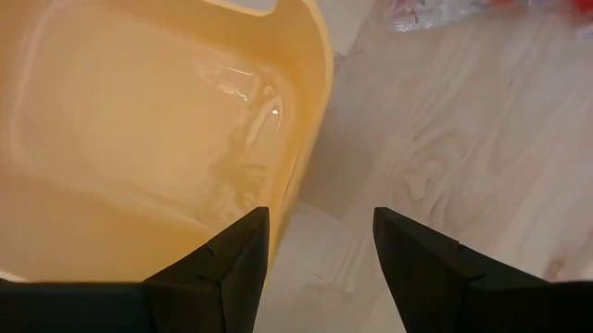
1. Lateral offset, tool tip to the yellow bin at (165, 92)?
The lateral move that lines the hand up with the yellow bin is 9.4 centimeters to the left.
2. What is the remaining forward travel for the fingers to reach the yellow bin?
Along where the gripper points, the separation between its tips and the yellow bin is 9.5 centimeters.
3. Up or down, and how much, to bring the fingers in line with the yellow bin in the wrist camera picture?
In tool coordinates, the vertical delta from the gripper's pointing axis to the yellow bin is 3.7 centimeters up.
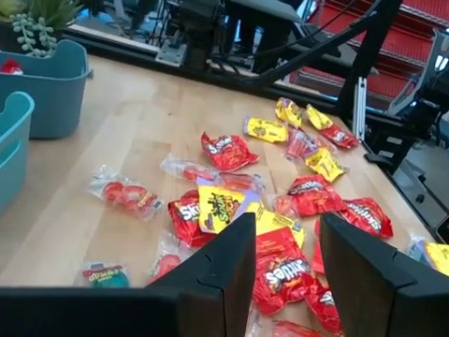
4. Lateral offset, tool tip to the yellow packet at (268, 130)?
The lateral move that lines the hand up with the yellow packet at (268, 130) is 0.7 centimeters to the left.
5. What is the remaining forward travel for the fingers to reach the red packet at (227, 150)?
Along where the gripper points, the separation between its tips and the red packet at (227, 150) is 31.6 centimeters.
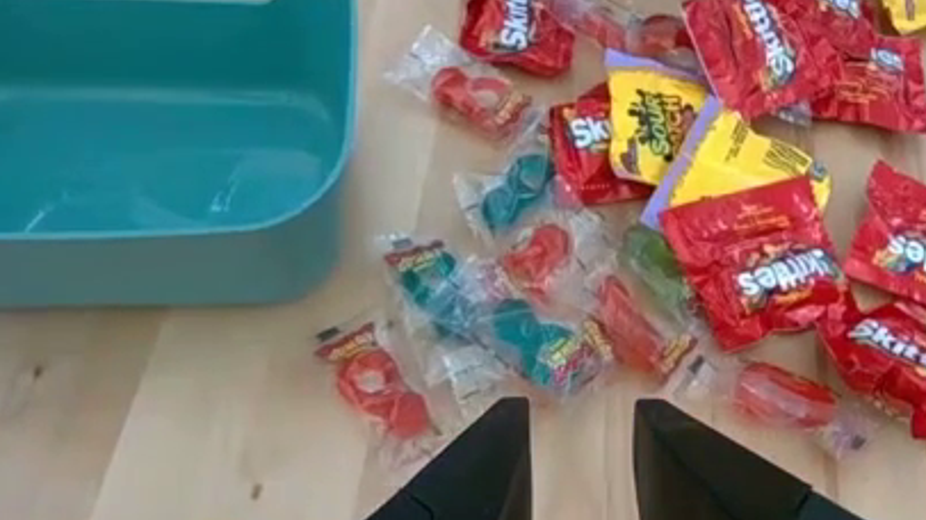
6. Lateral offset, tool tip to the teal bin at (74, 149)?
The lateral move that lines the hand up with the teal bin is 22.0 centimeters to the left.
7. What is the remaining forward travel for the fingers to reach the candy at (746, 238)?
Along where the gripper points, the separation between its tips and the candy at (746, 238) is 23.1 centimeters.
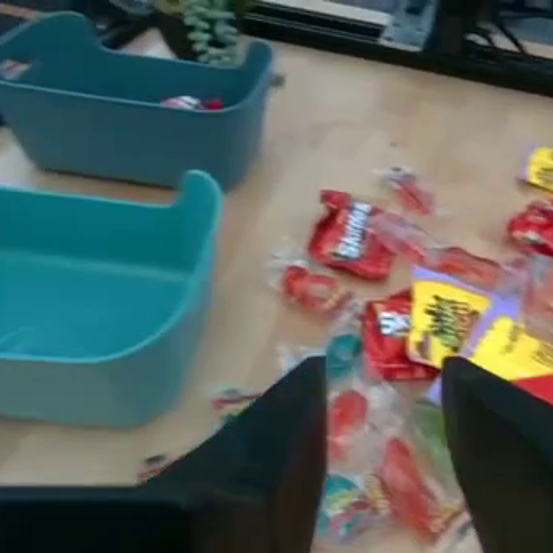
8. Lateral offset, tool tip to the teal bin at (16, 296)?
The lateral move that lines the hand up with the teal bin at (16, 296) is 21.5 centimeters to the left.
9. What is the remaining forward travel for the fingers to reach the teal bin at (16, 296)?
Along where the gripper points, the separation between its tips and the teal bin at (16, 296) is 20.4 centimeters.
